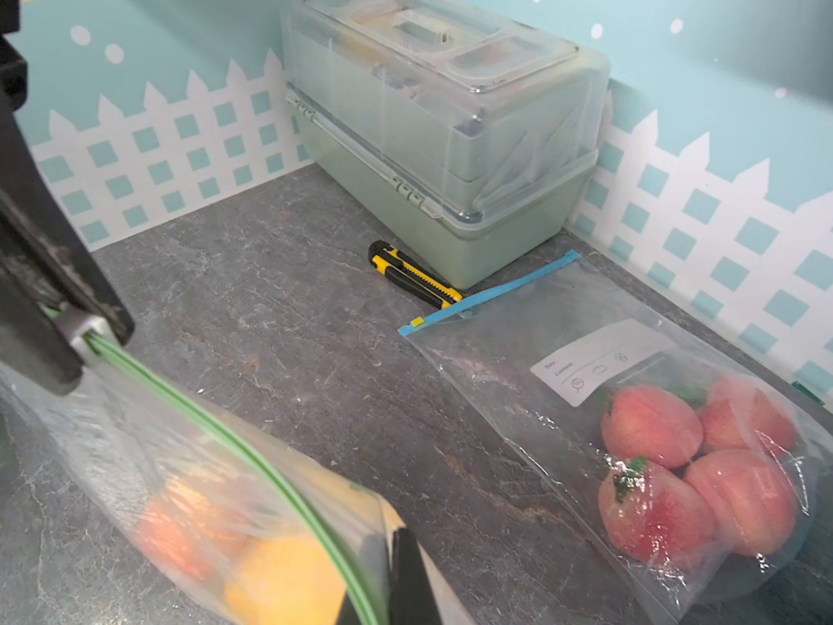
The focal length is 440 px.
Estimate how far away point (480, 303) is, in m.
0.53
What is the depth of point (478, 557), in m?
0.36
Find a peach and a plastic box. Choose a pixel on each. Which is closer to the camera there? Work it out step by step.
Peach: at (740, 481), depth ≈ 33.0 cm
Plastic box: at (460, 103), depth ≈ 40.8 cm
Depths: 33.0 < 40.8
Answer: peach
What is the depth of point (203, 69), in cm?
63.0
